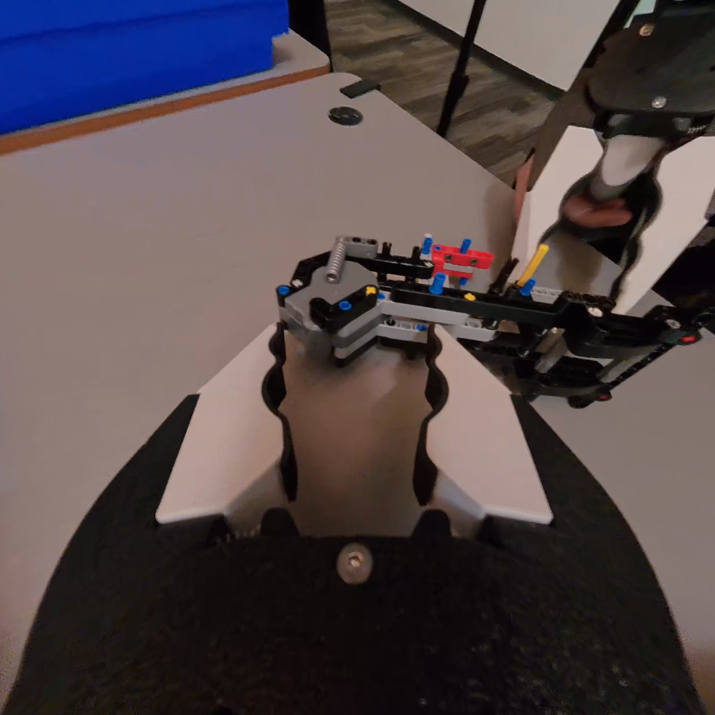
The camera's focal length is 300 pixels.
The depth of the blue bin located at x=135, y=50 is 25.1 centimeters.
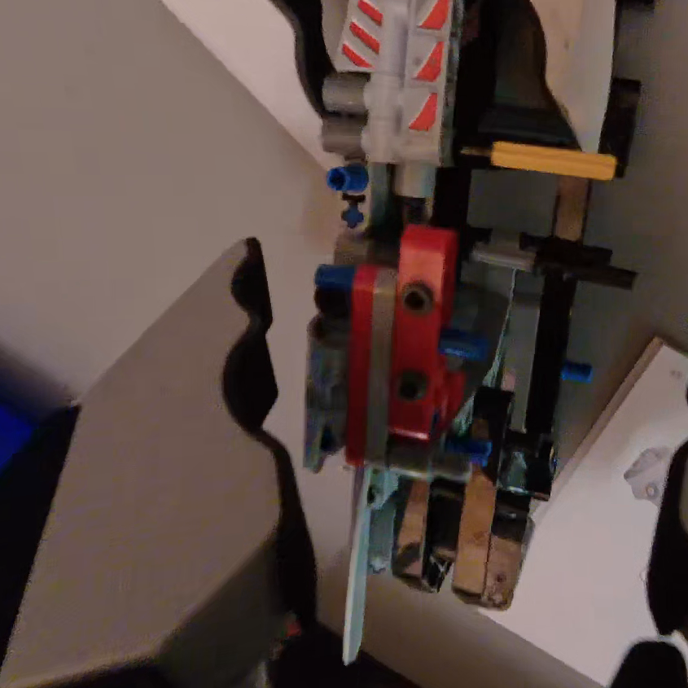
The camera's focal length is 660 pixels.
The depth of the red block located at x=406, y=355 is 11.6 centimeters.
